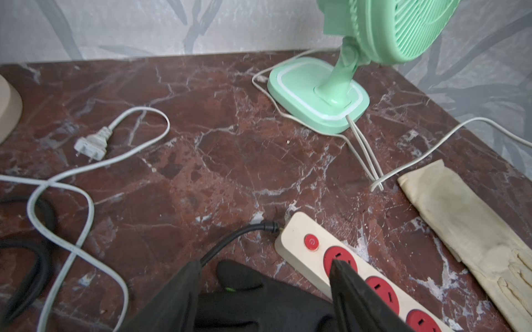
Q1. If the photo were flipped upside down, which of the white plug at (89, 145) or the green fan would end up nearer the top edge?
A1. The white plug

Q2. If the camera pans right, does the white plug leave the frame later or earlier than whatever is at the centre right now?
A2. Earlier

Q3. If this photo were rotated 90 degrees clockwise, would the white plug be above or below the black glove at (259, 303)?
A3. Above

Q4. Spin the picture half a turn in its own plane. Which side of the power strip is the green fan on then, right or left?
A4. Left

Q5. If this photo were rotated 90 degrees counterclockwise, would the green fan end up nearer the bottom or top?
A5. Top

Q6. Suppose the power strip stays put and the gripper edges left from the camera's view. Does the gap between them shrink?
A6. No

